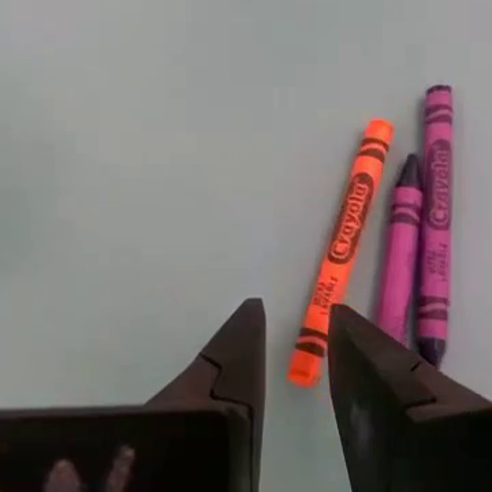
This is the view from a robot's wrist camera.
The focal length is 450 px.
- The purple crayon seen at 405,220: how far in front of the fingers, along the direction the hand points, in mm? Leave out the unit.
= 24
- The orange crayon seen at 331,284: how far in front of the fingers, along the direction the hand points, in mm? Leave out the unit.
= 14
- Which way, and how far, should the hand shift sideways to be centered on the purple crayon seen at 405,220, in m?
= 0.031 right
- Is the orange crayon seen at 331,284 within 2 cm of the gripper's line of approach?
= Yes.
